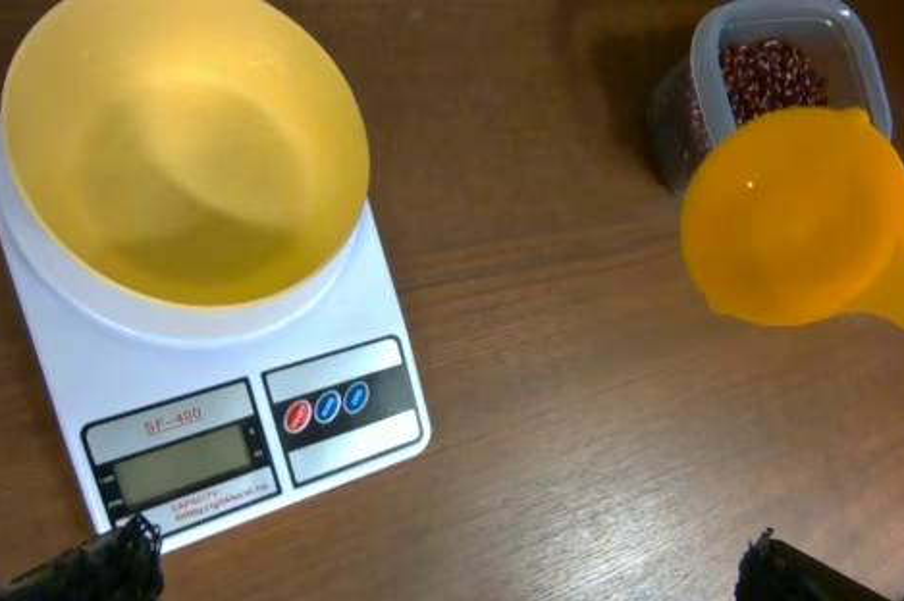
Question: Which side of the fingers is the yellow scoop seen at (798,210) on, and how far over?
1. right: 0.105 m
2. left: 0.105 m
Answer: 1

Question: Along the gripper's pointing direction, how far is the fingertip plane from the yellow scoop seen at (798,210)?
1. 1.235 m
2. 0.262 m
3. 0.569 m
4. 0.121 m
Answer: 4

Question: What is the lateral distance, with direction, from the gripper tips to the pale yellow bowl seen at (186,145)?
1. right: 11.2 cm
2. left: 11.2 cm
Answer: 2

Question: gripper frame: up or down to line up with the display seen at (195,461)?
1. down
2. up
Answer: 1

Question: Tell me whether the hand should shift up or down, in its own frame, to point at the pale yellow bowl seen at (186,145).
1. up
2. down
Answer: 1

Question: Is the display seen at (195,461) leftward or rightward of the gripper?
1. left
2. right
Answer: 1

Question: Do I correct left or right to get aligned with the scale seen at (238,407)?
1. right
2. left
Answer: 2

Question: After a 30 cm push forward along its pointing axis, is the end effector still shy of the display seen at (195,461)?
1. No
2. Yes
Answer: 1

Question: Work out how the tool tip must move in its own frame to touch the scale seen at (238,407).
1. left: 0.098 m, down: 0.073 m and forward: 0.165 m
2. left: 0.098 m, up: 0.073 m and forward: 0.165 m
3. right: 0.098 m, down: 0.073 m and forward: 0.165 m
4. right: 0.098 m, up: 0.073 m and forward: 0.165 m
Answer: 1

